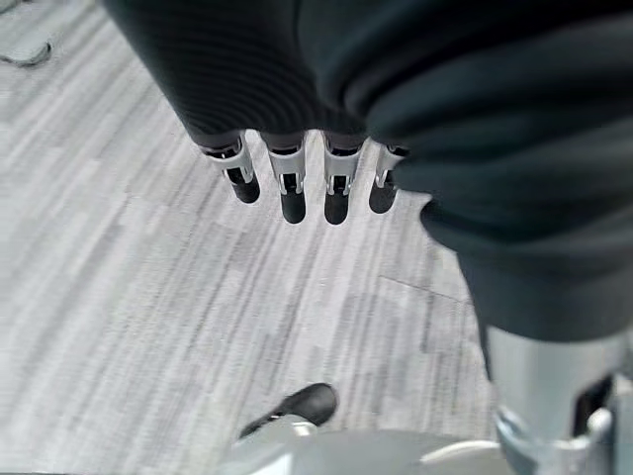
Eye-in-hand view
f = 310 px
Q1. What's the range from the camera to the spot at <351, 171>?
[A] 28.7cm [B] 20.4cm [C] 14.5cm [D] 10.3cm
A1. [C]

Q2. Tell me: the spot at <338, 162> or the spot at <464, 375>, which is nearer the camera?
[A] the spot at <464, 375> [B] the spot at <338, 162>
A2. [B]

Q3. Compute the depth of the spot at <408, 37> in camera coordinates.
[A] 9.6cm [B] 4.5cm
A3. [B]

